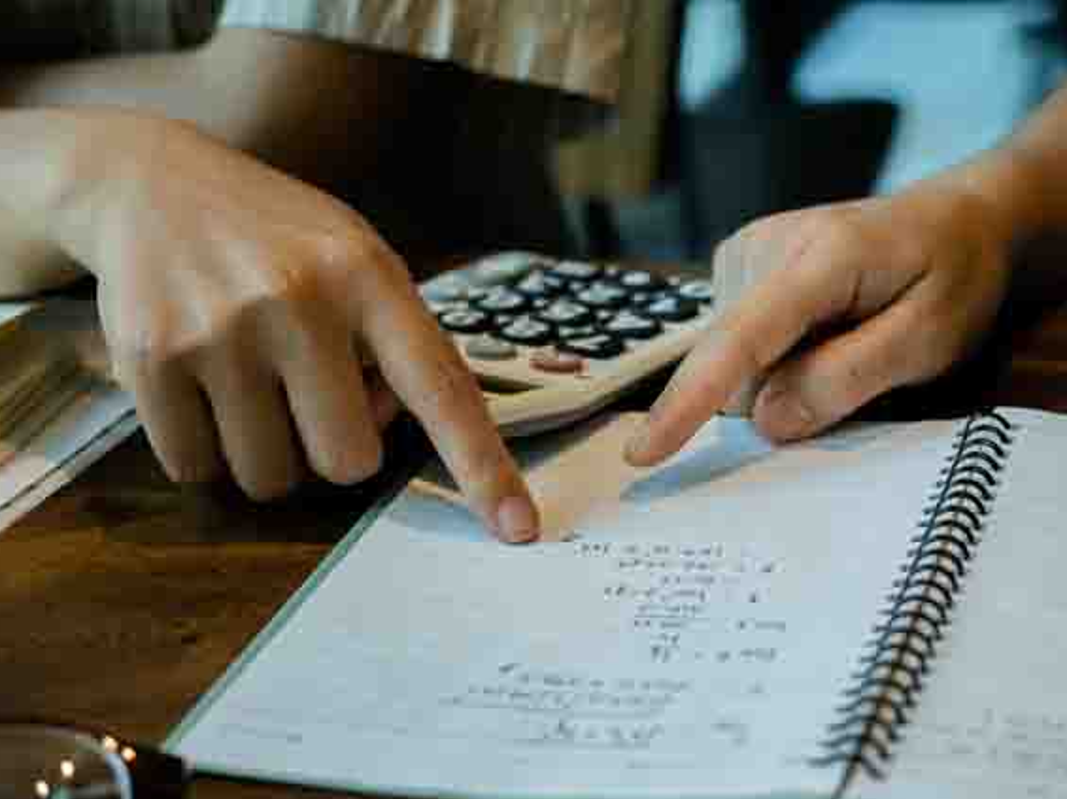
**Of the calculator and pixel (448, 550), which lies nearer to the camera? Answer in a sentence.**
For the calculator versus pixel (448, 550), closer to the camera is pixel (448, 550).

**Of pixel (616, 380) and the metal spiral binding, which lies nearer to the camera? Answer in a sentence.**
For pixel (616, 380) versus the metal spiral binding, closer to the camera is the metal spiral binding.

**Of pixel (291, 561) and pixel (150, 80), which lies nearer to the camera? Answer in a sentence.**
For pixel (291, 561) versus pixel (150, 80), closer to the camera is pixel (291, 561).

**Please give distance of the calculator at pixel (563, 331) from pixel (150, 80). I need it in inches. Answer in a sentence.**
The segment joining the calculator at pixel (563, 331) and pixel (150, 80) has a length of 9.0 in.

**Please give distance of the metal spiral binding at pixel (920, 601) from pixel (448, 550). I need it in inches. Answer in a sentence.**
From the metal spiral binding at pixel (920, 601) to pixel (448, 550) it is 5.0 in.

**what's the real distance pixel (291, 561) to pixel (616, 380)
I need it in inches. Answer in a sentence.**
The distance from pixel (291, 561) to pixel (616, 380) is 4.7 in.

